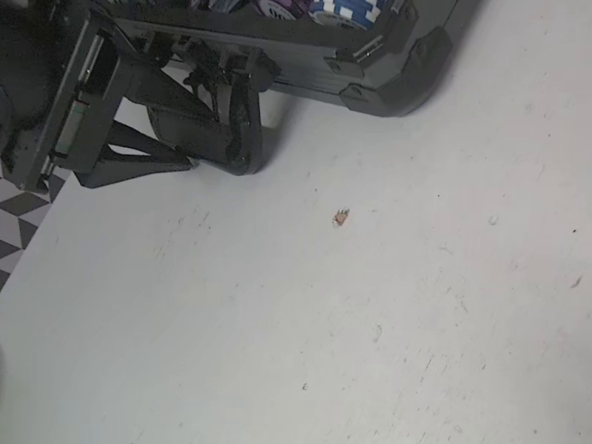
Work out how far the surface at (565, 414) is from the camera's viewpoint. (Unit: inches) Answer: 6.8in.
camera distance: the surface at (180, 325) less than the surface at (293, 384)? Answer: No.
Quick one: the surface at (296, 403) nearer the lens than the surface at (192, 287)? Answer: Yes.
If you measured straight from the surface at (507, 259) to the surface at (293, 384) with a ruler, what would you get? (Unit: inches) Answer: 5.0in.
For this image, determine the depth of the surface at (436, 181). (Unit: inches) Answer: 10.3in.
